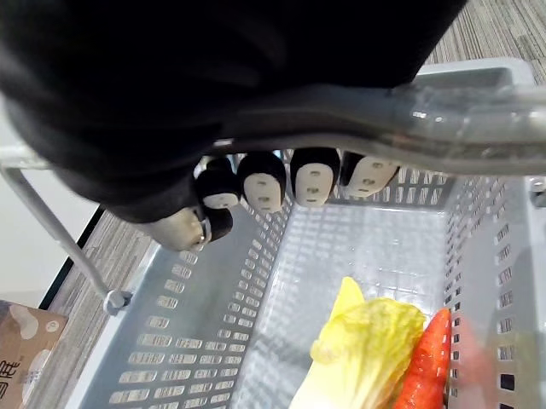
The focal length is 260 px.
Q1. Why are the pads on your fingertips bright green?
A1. They aren't green; they're whitish.

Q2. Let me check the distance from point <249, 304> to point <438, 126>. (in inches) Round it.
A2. 12 in.

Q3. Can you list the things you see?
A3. I see my black robotic hand, a grey basket holding a yellow and white leafy vegetable and a long red item, a bar across the top, and part of a brown printed box on the left.

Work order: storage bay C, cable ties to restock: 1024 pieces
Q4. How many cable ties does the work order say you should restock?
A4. 1024 pieces

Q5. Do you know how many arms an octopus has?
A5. Eight

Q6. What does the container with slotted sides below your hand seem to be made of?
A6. Plastic

